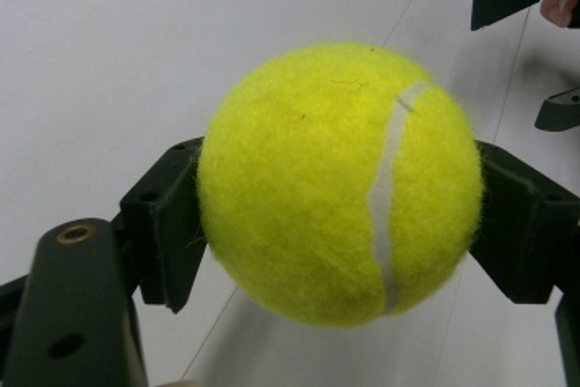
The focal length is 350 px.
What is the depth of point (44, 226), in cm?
14.7
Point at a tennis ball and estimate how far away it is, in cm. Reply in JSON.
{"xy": [340, 187], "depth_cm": 5.4}
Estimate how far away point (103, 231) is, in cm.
7.3
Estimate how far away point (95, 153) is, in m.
0.167
